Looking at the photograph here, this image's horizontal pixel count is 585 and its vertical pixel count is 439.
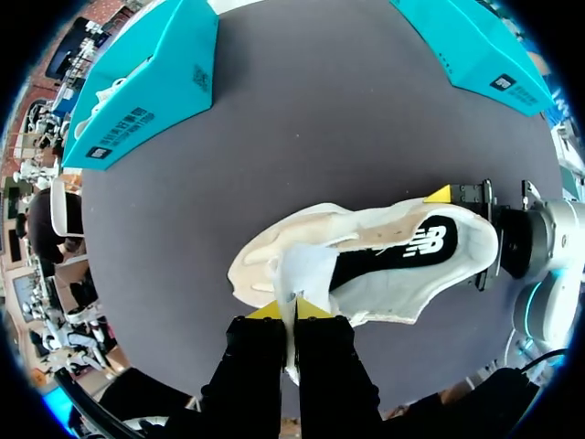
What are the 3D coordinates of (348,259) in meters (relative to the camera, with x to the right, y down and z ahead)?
(0.063, 0.038, 0.202)

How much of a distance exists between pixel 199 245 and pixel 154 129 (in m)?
0.22

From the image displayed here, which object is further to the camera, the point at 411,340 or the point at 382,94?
the point at 411,340

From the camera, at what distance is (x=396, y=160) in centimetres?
21.2

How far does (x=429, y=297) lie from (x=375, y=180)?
14.9cm

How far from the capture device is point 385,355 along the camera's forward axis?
235 mm

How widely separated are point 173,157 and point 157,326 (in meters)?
0.35

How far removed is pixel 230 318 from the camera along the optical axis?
269 mm

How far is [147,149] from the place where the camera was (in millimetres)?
271

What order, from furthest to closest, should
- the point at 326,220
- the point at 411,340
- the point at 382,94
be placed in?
the point at 411,340 → the point at 382,94 → the point at 326,220

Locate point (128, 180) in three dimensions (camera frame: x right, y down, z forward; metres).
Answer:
(-0.334, -0.089, 0.285)

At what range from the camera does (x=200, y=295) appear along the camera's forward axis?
274 mm

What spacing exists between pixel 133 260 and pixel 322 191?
389 millimetres

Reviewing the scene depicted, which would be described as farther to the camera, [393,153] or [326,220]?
[393,153]

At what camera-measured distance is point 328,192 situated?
0.23m

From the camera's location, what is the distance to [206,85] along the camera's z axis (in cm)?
21.7

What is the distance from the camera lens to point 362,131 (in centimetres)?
21.5

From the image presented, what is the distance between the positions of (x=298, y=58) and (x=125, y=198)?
41.5 centimetres

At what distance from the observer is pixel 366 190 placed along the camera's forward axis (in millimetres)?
222

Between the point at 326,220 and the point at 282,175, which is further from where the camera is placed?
the point at 282,175

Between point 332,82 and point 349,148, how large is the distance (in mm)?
105

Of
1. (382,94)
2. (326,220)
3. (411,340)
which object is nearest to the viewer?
(326,220)

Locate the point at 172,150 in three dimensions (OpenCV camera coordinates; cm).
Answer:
(-19.7, -12.2, 26.1)
